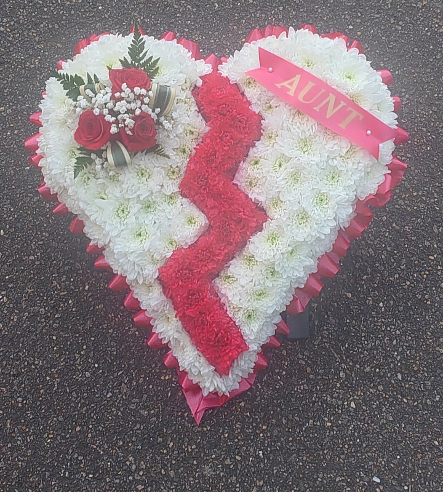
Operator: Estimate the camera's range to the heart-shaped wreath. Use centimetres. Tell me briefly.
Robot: Estimated at 92.0 centimetres.
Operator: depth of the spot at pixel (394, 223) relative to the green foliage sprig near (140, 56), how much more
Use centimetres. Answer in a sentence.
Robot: I'd say 19.9 centimetres.
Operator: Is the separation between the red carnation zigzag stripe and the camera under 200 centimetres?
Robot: Yes
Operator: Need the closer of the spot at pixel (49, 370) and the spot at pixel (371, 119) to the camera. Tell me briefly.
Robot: Looks like the spot at pixel (371, 119).
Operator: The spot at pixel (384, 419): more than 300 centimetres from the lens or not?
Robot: No
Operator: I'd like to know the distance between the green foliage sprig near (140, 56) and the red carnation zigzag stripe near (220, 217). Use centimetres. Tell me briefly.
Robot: Roughly 24.1 centimetres.
